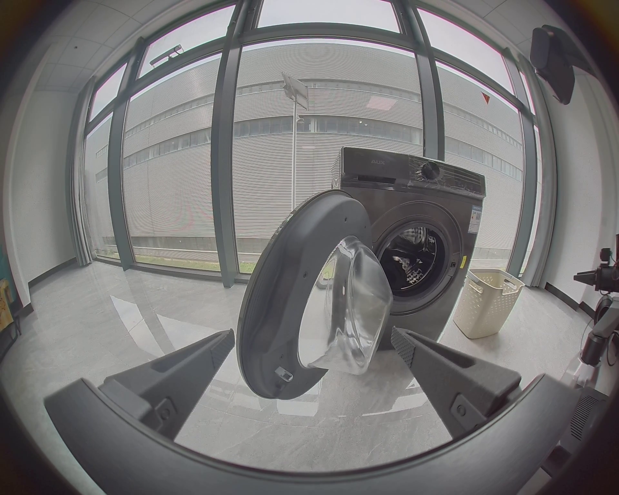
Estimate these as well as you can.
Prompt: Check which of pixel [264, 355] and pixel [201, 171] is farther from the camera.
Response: Pixel [201, 171] sits farther back.

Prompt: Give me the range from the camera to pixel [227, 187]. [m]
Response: Looks like 1.077 metres.

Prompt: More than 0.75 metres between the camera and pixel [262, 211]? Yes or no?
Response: Yes

